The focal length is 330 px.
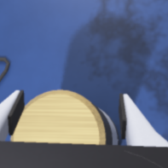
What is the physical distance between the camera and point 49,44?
385mm

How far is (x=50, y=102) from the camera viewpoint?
25.5cm

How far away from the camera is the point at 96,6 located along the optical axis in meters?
0.382

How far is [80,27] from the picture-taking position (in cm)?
38.1

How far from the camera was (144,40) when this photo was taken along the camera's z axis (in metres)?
0.362

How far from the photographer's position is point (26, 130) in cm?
25.5
